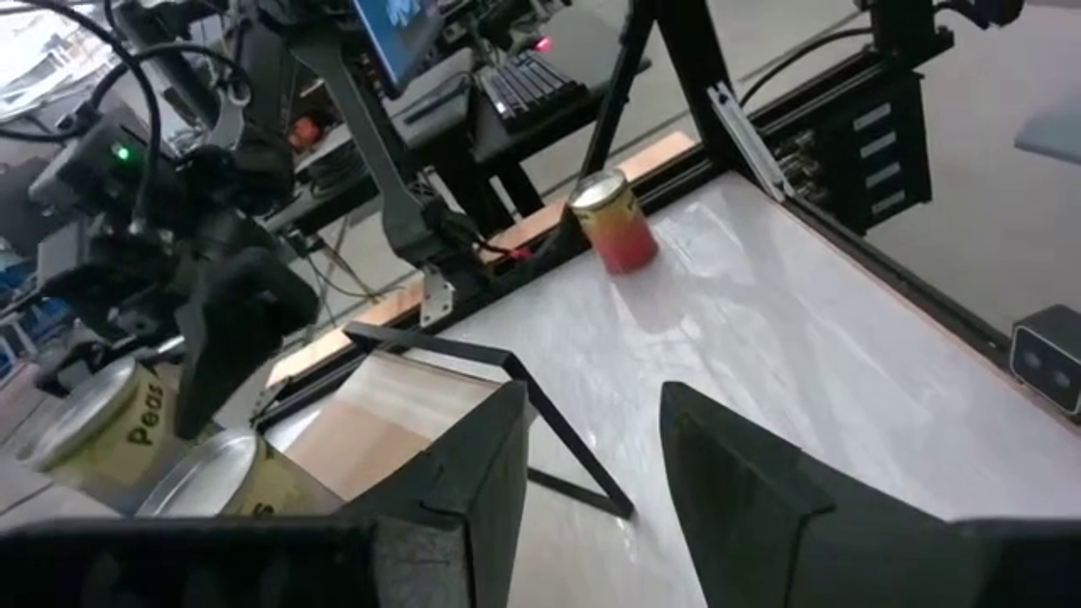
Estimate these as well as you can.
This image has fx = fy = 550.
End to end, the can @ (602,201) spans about 11.4 centimetres.
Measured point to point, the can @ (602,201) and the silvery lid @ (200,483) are 43.4 centimetres apart.
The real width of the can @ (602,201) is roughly 6.1 centimetres.
